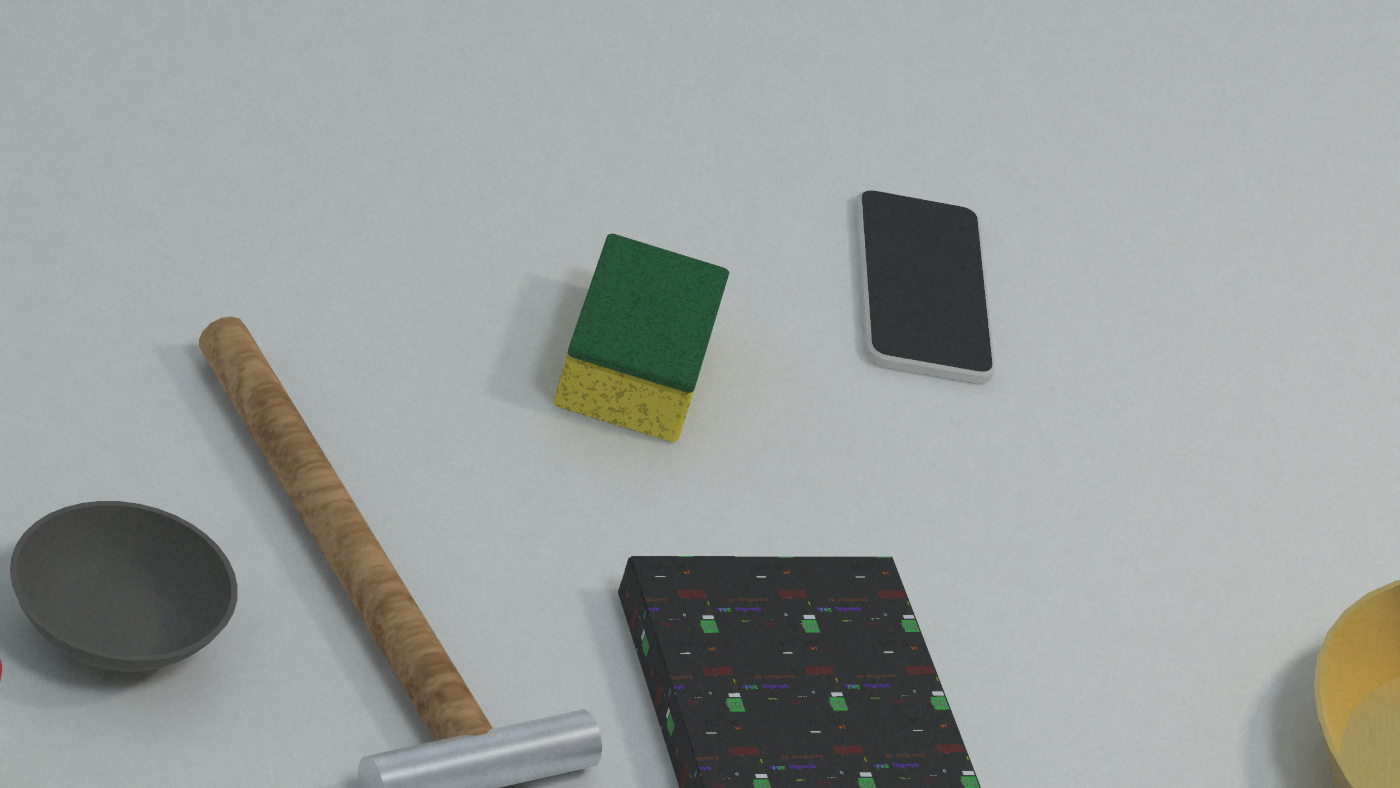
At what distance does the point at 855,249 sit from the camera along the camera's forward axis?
2248 millimetres

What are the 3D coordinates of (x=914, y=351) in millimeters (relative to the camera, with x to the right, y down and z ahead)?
(112, -22, 2180)

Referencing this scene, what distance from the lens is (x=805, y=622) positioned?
77.87 inches

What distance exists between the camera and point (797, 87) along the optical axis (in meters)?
2.349

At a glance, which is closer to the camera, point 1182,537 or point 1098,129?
point 1182,537

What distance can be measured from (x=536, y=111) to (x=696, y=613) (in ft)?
1.349

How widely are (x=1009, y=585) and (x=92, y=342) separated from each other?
0.467 meters

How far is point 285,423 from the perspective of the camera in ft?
6.545

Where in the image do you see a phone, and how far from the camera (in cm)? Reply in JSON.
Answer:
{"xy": [923, 287], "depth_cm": 222.3}

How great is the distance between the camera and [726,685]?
193.2 cm

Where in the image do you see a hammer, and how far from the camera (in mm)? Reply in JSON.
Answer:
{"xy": [390, 605], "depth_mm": 1919}

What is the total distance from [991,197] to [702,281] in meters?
0.249

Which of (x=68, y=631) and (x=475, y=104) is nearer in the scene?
(x=68, y=631)

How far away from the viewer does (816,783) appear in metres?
1.898

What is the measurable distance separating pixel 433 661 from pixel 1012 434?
15.71 inches

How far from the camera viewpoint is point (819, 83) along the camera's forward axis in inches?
92.78

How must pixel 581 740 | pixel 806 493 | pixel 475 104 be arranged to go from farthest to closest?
pixel 475 104 → pixel 806 493 → pixel 581 740

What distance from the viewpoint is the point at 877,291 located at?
2.211m

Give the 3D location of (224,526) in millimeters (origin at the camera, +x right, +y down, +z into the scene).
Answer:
(-224, 62, 1969)
